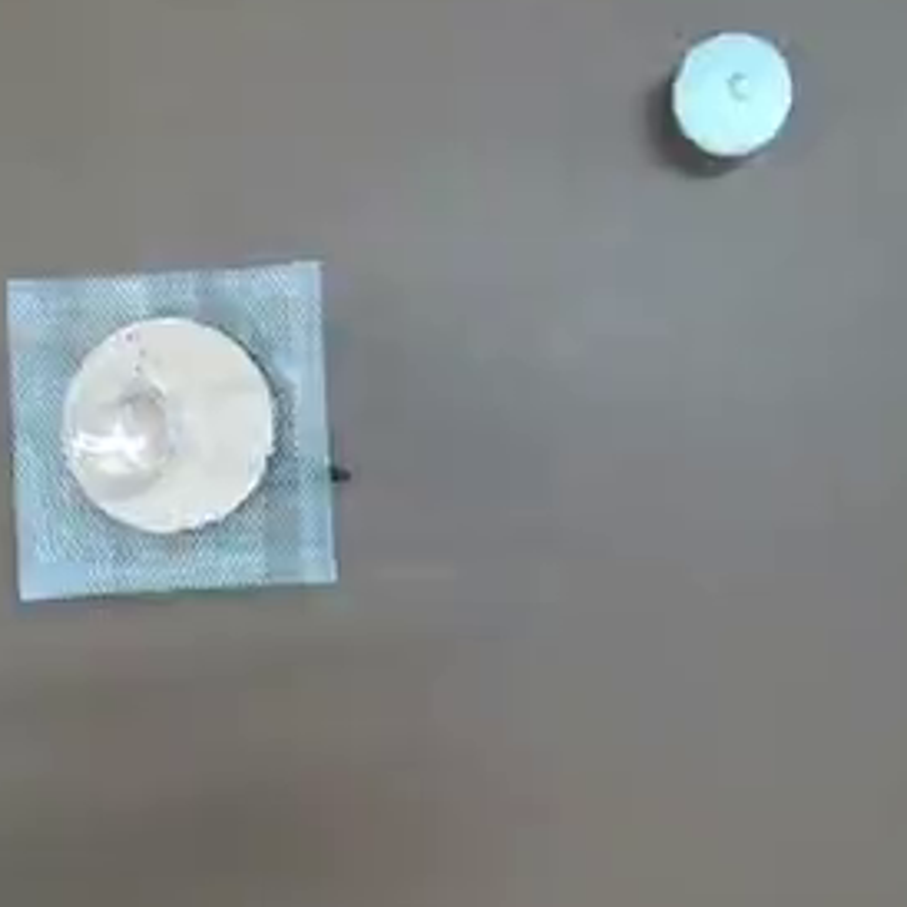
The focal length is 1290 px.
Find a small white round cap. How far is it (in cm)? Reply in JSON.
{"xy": [736, 77], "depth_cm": 56.6}
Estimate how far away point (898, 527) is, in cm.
60.8
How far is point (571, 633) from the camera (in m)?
0.625
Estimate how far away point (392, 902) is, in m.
0.644
